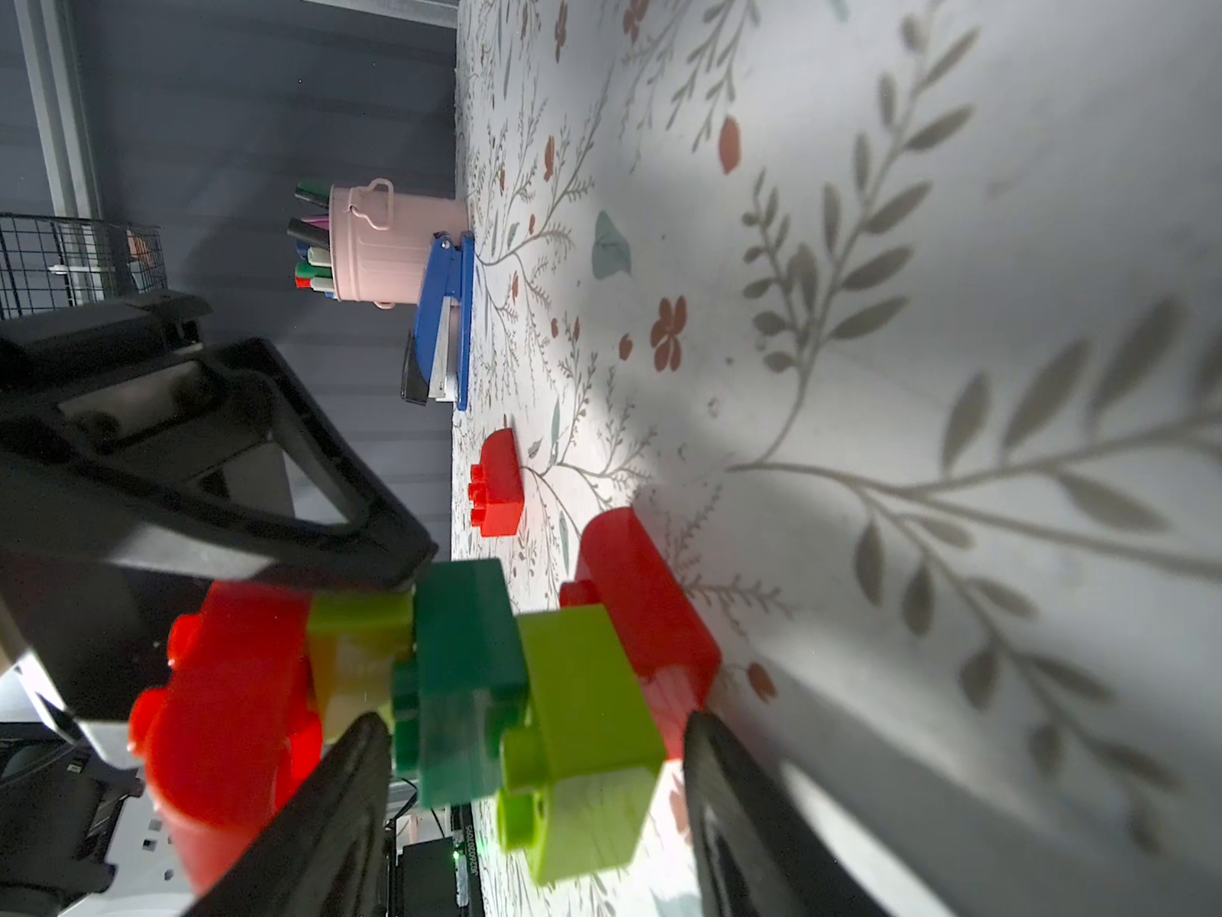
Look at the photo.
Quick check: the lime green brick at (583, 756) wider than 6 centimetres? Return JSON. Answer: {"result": false}
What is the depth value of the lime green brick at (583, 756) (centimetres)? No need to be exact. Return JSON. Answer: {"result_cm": 8}
